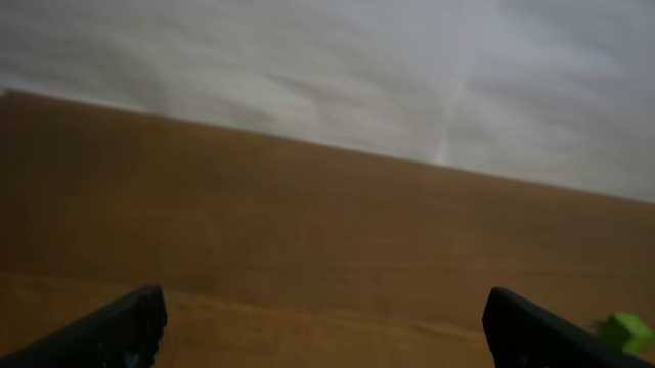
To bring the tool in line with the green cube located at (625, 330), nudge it right.
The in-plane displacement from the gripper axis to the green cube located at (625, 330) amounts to 11.9 in to the right and 8.1 in down.
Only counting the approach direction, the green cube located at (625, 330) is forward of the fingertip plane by 6.7 in.
